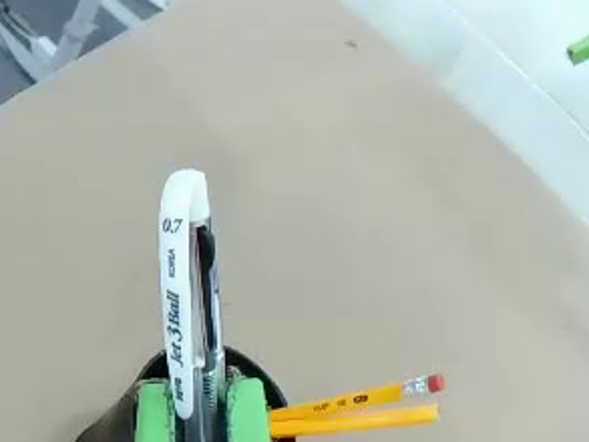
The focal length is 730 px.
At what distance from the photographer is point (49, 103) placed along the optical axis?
49.2 cm

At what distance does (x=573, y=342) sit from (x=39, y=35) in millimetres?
1588

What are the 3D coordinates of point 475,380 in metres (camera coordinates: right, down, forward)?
(0.149, 0.127, 0.571)

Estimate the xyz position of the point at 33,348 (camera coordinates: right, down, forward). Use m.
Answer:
(-0.144, 0.072, 0.383)

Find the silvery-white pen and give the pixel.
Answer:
[189,322]

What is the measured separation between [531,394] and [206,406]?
1.734ft

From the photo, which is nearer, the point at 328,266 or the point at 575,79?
the point at 328,266

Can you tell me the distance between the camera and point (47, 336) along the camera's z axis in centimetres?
39.2

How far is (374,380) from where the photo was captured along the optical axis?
51.1cm

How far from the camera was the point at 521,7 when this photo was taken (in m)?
1.63

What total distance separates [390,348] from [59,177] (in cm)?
26.9

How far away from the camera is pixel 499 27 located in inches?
66.14

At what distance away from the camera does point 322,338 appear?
506 millimetres

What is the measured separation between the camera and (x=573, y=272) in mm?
761

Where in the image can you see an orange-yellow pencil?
[358, 402]

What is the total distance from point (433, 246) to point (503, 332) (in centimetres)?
9.9

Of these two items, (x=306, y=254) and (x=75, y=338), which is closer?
(x=75, y=338)

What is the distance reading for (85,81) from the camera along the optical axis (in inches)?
20.63

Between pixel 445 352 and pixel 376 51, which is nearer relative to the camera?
pixel 445 352
